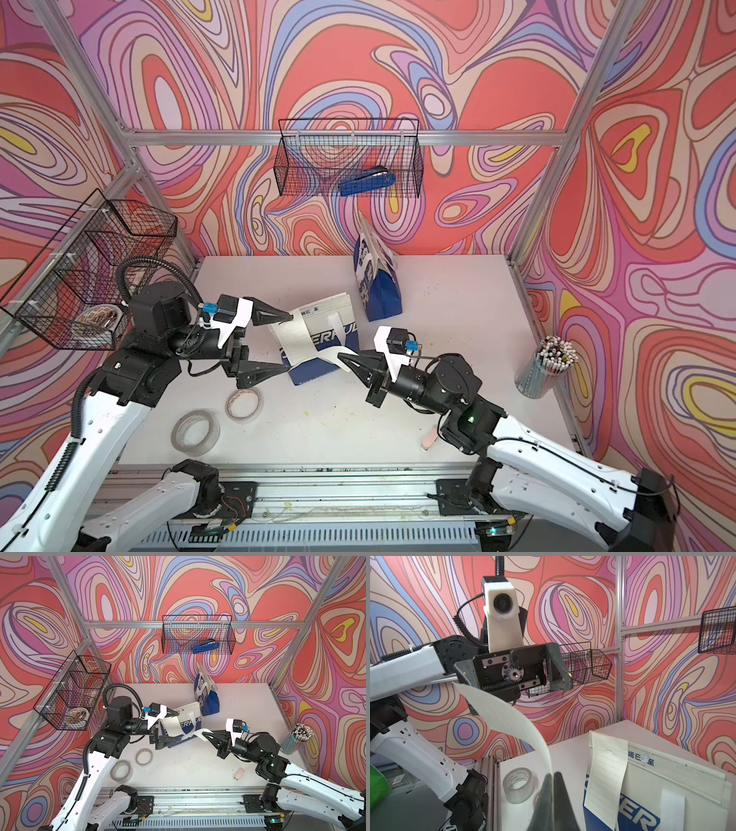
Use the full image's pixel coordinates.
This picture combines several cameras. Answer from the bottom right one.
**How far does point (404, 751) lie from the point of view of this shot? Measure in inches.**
13.0 in

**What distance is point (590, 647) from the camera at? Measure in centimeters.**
78.1 cm

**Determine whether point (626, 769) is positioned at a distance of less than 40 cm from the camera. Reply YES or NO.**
YES

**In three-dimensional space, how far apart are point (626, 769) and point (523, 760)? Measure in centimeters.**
49.1 cm

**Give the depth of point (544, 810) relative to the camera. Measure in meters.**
0.066 m

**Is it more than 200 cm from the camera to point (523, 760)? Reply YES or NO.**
NO

